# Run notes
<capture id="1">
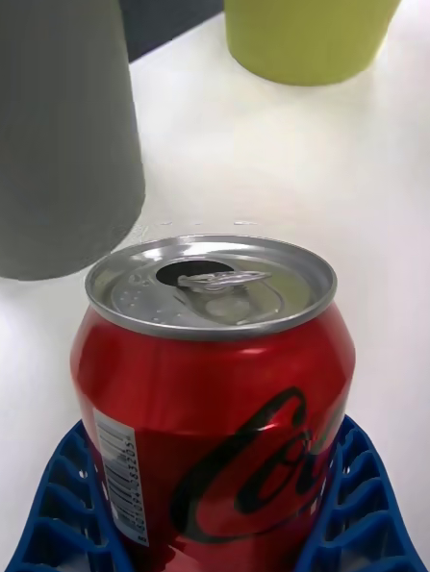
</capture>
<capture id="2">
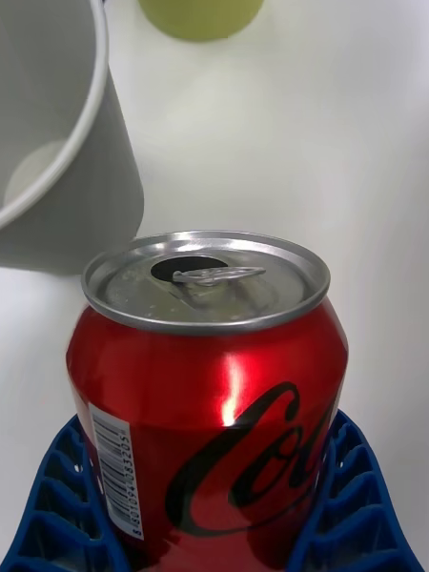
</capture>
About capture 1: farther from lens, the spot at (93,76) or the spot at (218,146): the spot at (218,146)
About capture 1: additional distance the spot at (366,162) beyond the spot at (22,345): 7.0 centimetres
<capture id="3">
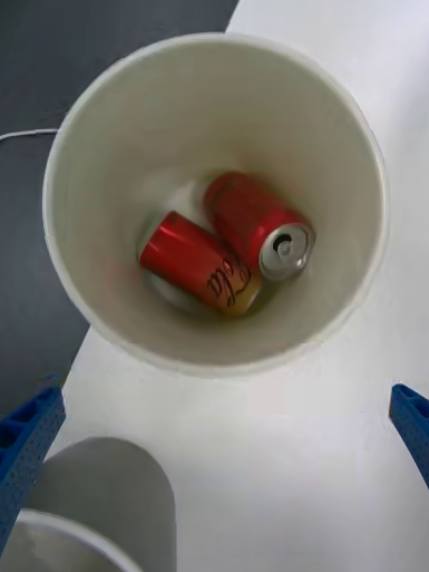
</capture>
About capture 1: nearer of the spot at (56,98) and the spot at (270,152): the spot at (56,98)
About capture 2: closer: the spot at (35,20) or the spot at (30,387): the spot at (35,20)
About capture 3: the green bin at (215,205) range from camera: 44.0 centimetres
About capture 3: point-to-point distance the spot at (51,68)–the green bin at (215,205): 111.4 centimetres
